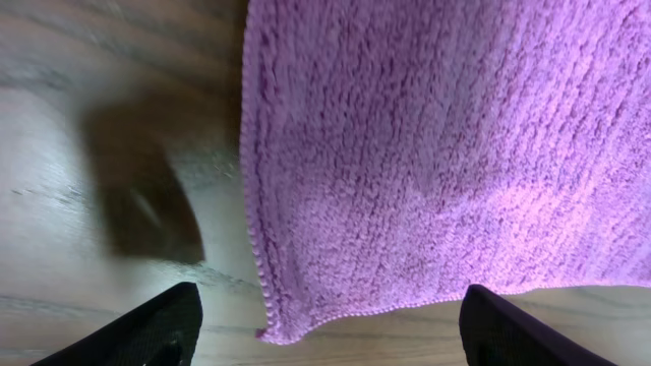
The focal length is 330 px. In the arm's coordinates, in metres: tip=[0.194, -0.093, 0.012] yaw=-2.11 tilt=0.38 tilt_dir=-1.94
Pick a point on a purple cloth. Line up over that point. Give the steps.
Purple cloth: at (446, 147)
Where the gripper would land: (301, 258)
Error right in the picture ≈ 0.052 m
Error up in the picture ≈ 0.036 m
Picture right, in the arm's axes = (cos(yaw), sin(yaw)) = (cos(-2.11), sin(-2.11)) = (-0.513, -0.858)
Picture up, in the arm's axes = (-sin(yaw), cos(yaw)) = (0.858, -0.513)
Move = error right × picture right + error up × picture up = 0.052 × (-0.513, -0.858) + 0.036 × (0.858, -0.513) = (0.004, -0.063) m
New position = tip + move = (0.194, -0.093) + (0.004, -0.063) = (0.198, -0.156) m
Length of the move = √(0.004² + (-0.063)²) = 0.063 m
Lined up already (within 0.02 m)? 0.063 ≥ 0.02, so no
